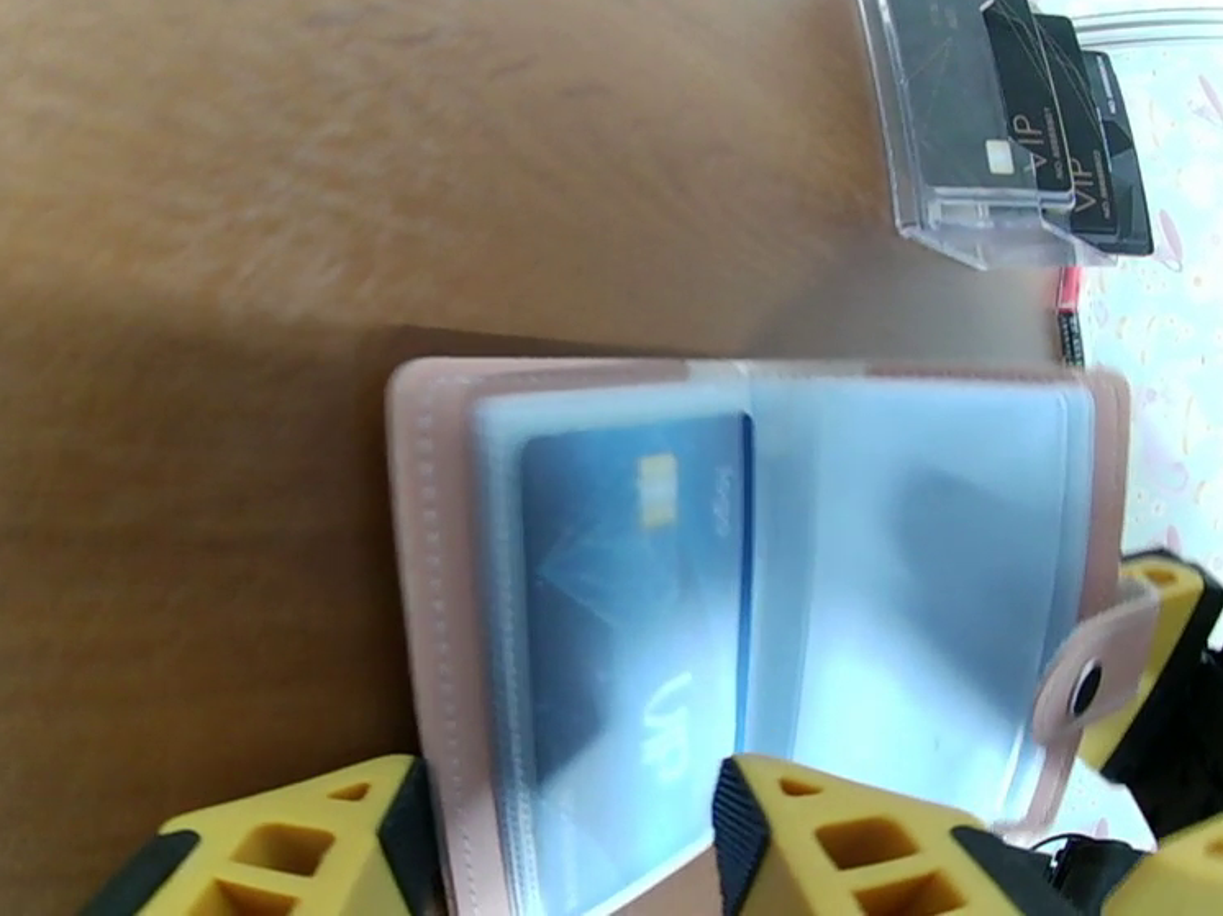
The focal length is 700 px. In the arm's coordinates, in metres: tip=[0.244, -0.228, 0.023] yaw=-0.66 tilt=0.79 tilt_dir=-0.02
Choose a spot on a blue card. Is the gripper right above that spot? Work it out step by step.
Blue card: pixel (628, 575)
Spot straight below the gripper: (576, 759)
Gap right in the image ≈ 0.011 m
Gap up in the image ≈ 0.027 m
Image right, in the arm's axes = (cos(yaw), sin(yaw)) = (cos(-0.66), sin(-0.66)) = (0.790, -0.613)
Image up, in the arm's axes = (-sin(yaw), cos(yaw)) = (0.613, 0.790)
Move = gap right × image right + gap up × image up = 0.011 × (0.790, -0.613) + 0.027 × (0.613, 0.790) = (0.025, 0.015) m
Goal = tip + move = (0.244, -0.228) + (0.025, 0.015) = (0.269, -0.213) m
Distance to move = √(0.025² + 0.015²) = 0.029 m
Lined up (within 0.02 m)? 0.029 ≥ 0.02, so no
